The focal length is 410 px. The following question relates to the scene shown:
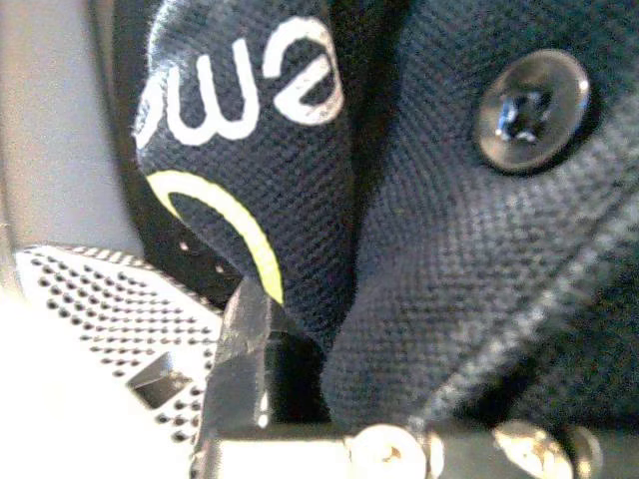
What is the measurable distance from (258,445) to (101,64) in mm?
282

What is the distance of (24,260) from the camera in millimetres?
215

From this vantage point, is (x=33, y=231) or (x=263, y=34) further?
(x=33, y=231)

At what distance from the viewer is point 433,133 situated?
5.6 cm

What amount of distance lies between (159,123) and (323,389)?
0.152ft

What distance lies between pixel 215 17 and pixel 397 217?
3.7 centimetres

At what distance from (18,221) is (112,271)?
5.8cm

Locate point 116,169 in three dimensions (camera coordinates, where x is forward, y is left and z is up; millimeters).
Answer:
(284, 138, 42)

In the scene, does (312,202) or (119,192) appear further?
(119,192)

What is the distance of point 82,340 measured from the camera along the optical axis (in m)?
0.183

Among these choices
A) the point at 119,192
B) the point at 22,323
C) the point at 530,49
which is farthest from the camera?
the point at 119,192

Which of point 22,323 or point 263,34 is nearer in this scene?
point 263,34

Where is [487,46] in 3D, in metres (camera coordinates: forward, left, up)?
(0.053, -0.024, 0.024)

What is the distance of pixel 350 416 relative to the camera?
0.061 m

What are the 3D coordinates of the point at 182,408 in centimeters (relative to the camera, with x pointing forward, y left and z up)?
(15.2, 4.9, -6.9)

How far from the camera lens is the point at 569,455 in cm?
6.1

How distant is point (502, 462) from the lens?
60 millimetres

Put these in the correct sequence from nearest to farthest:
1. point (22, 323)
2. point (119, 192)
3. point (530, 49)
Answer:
1. point (530, 49)
2. point (22, 323)
3. point (119, 192)

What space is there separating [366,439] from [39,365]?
0.552 ft

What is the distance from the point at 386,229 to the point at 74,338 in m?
0.181

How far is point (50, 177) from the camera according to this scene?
0.243 m

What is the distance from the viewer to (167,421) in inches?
5.78

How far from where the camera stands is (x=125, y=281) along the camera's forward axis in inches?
8.74
